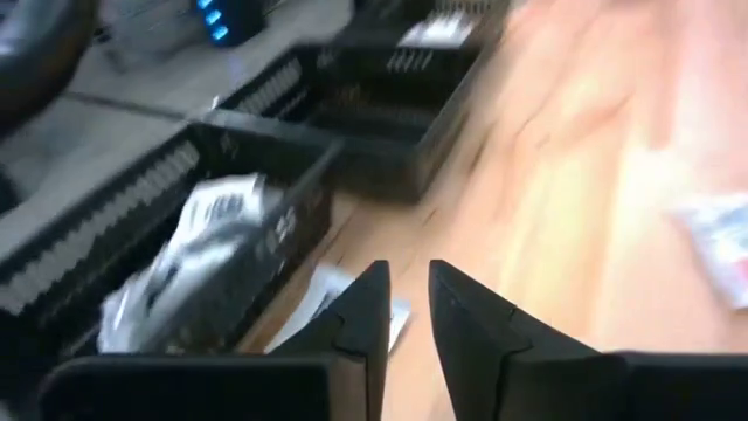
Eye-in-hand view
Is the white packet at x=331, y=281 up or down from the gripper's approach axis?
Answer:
down
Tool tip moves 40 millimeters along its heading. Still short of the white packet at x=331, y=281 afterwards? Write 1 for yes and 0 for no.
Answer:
1
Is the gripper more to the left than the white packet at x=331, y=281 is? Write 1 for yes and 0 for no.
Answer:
0
